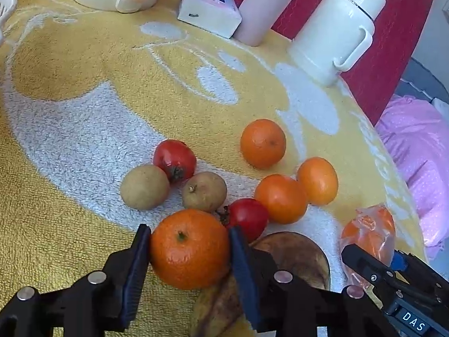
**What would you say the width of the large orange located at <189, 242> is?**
Roughly 35 millimetres.

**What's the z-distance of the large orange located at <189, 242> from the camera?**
Roughly 102 millimetres.

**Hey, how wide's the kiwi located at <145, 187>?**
Roughly 28 millimetres.

